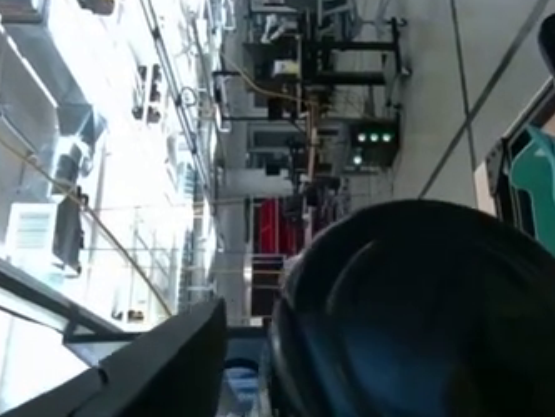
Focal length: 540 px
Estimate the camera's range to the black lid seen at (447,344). 7 cm.
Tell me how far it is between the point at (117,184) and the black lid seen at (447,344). 461 cm.
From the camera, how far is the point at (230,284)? 469 cm.
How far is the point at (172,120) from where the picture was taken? 472 cm.
